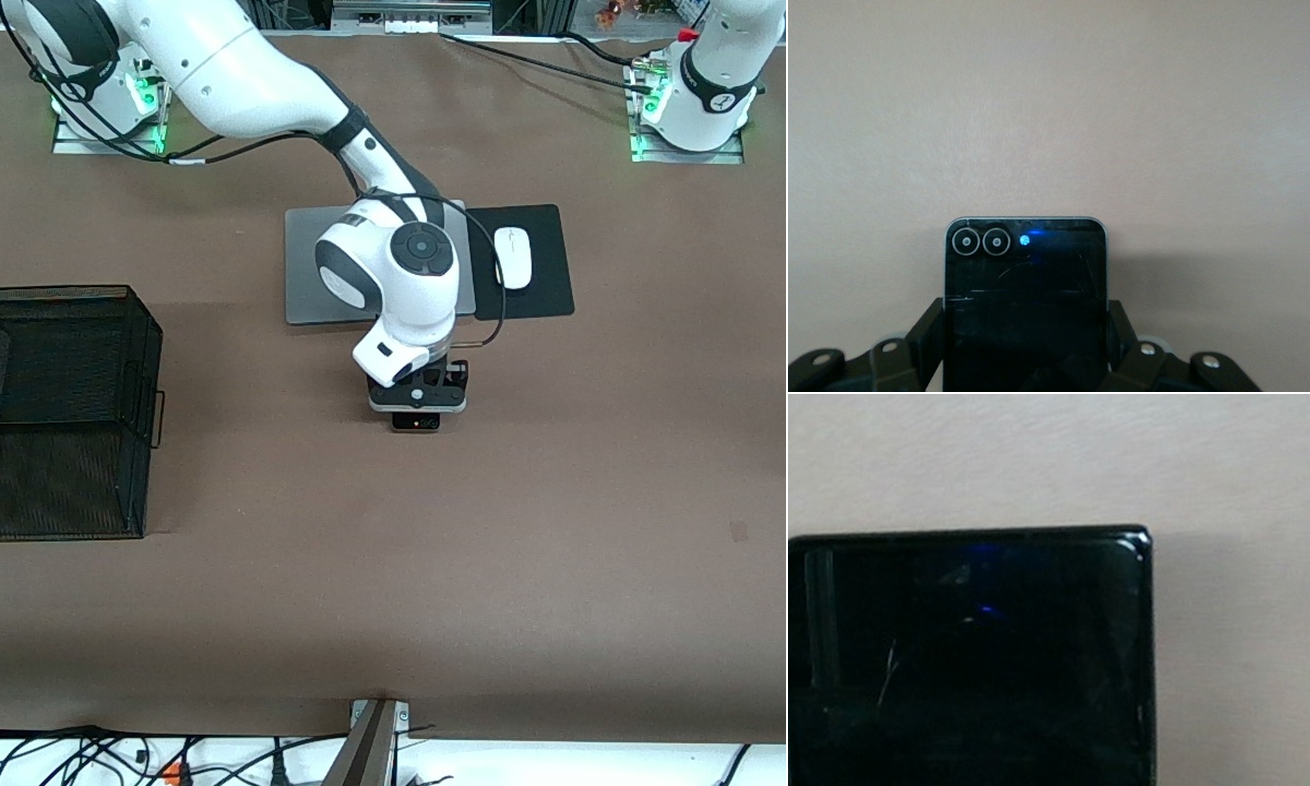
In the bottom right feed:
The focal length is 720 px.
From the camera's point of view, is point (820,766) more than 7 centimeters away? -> Yes.
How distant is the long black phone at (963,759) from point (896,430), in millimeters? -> 71 millimeters.
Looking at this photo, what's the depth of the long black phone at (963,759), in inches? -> 5 inches.
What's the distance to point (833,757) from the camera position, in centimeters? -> 13 centimeters.
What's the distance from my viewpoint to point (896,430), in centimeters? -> 15 centimeters.
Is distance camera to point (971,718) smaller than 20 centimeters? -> Yes.
